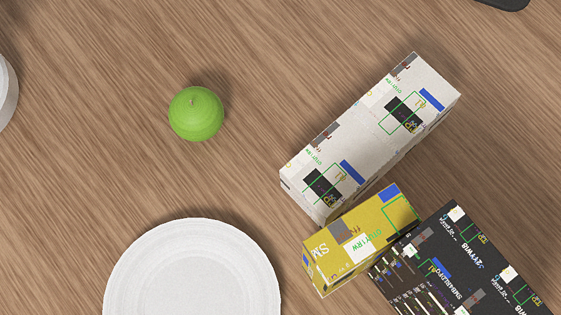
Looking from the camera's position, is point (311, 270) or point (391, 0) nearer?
point (311, 270)

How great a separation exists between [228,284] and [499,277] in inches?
11.95

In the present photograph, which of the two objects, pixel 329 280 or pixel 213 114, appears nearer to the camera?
pixel 329 280

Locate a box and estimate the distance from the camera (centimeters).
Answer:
(368, 140), 63.7 centimeters

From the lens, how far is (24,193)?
70.2 cm

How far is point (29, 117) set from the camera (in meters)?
0.73

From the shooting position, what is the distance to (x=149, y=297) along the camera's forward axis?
0.66 meters

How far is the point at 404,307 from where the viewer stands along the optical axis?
0.60 meters

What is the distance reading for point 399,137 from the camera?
63.7cm

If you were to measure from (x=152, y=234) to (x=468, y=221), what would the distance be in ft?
1.13

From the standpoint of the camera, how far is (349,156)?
63.2 cm

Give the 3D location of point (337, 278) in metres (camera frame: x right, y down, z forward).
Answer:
(0.046, 0.098, 0.499)

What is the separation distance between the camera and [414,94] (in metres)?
0.65

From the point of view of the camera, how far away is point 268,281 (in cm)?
64.8

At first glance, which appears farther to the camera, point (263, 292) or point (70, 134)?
point (70, 134)

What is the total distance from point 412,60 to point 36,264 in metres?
0.47

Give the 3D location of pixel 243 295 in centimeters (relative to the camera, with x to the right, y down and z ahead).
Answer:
(-3.9, 14.7, 65.7)

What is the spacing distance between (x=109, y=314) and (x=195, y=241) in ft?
0.38
